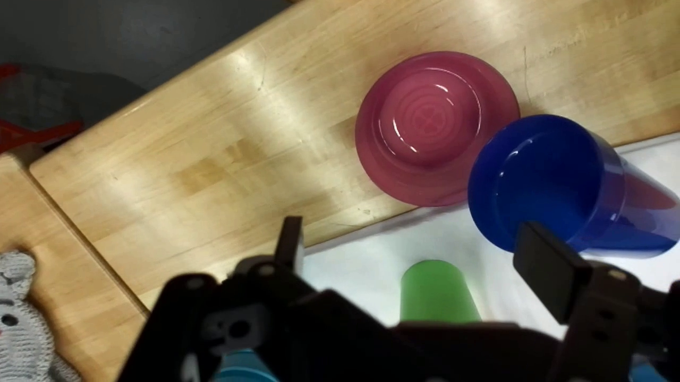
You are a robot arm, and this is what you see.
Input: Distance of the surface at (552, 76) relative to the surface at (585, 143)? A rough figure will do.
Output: Straight line: 12 cm.
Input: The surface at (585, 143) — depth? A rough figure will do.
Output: 22 cm or so.
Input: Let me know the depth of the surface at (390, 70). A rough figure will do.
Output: I'd say 30 cm.
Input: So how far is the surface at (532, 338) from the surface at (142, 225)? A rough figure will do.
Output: 41 cm or so.
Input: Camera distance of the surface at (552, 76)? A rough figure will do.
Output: 31 cm, roughly.
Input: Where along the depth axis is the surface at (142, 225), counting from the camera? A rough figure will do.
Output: It's 41 cm away.
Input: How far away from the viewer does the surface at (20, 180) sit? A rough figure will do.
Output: The camera is 40 cm from the surface at (20, 180).
